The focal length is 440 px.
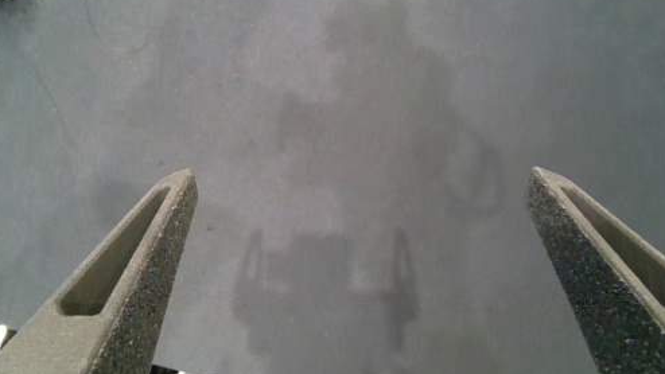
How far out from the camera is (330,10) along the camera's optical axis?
1.074ft

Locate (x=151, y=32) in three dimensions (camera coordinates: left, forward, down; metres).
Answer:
(0.132, 0.317, -0.112)

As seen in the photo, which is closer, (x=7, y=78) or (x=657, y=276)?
(x=657, y=276)

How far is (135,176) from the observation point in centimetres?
30.9

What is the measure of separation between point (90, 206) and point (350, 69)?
0.694 feet

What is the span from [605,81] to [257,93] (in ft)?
0.86

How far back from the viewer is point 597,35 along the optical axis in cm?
34.0

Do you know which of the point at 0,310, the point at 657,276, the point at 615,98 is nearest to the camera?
the point at 657,276

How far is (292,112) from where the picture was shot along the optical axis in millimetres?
320

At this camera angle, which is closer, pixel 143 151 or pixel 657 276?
pixel 657 276

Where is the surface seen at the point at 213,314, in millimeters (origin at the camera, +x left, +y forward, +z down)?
(85, 305, 91)

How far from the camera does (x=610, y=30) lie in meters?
0.34

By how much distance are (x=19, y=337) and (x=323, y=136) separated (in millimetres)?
262

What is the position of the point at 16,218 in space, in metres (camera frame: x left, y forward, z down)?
(0.224, 0.301, 0.022)

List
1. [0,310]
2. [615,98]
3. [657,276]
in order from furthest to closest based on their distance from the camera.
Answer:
[615,98]
[0,310]
[657,276]

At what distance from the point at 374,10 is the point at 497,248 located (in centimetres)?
19.8

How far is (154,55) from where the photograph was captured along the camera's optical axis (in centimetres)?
31.6

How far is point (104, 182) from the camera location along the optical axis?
0.31 metres

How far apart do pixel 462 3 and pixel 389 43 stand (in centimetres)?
6.4

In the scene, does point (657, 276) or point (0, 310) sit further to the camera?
point (0, 310)

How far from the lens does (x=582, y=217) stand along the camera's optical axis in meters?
0.10

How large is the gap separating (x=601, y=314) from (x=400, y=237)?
227mm

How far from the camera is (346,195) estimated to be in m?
0.32
